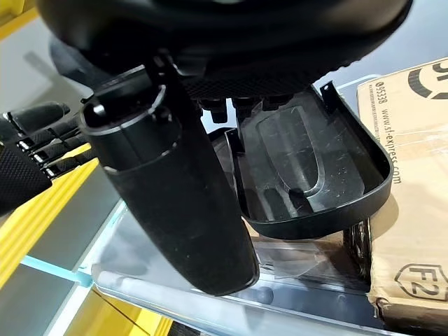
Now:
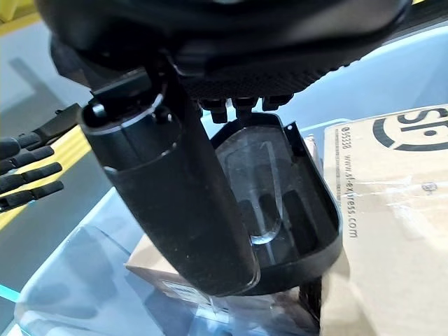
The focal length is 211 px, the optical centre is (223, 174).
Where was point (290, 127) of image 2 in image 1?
[326, 87]
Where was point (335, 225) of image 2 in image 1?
[383, 171]
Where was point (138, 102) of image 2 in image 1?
on the gripper
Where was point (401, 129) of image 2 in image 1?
[437, 79]
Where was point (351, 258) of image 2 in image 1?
[399, 201]
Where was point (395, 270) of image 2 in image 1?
[441, 206]
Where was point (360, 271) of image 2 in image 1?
[407, 210]
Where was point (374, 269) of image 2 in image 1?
[421, 207]
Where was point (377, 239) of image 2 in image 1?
[421, 182]
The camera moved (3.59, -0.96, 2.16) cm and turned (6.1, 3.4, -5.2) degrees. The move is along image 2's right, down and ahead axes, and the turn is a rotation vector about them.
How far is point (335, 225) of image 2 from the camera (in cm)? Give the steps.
In image 1: (383, 171)
Lens distortion: small
With the camera's turn undone = (383, 171) rotated by (-6.1, -3.4, 5.2) degrees = (364, 207)
Disparity in x = 364 - 335 = 29 px
Pixels from centre = 364 - 223 = 141 px
Depth = (focal length * move right - pixels from centre * move ahead) / disparity = (211 * 3.59 - 141 * 2.16) / 29 = (757.49 - 304.56) / 29 = 452.93 / 29 = 15.6 cm
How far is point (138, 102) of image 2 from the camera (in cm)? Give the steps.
In image 1: it moves with the camera, so can't triangulate
Estimated depth: about 5.4 cm
